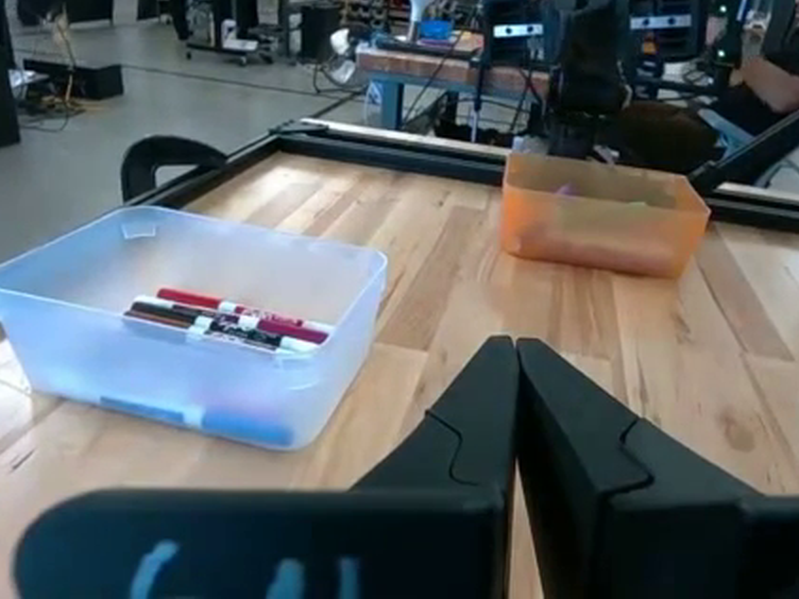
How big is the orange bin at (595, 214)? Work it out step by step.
Real size ≈ 18.0 cm
Edge pixels: (502, 202), (704, 231)
Size in the image = √((704 − 502)² + (231 − 202)²) = 204 px
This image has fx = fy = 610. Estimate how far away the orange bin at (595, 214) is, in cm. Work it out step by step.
Distance = focal length × real size / size in the image = 610 × 18.0 / 204 = 53.8 cm
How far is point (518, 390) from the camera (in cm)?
8.5
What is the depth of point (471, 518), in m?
0.035
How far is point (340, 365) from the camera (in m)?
0.336
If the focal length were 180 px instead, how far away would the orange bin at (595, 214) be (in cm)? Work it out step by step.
Distance = focal length × real size / size in the image = 180 × 18.0 / 204 = 15.9 cm
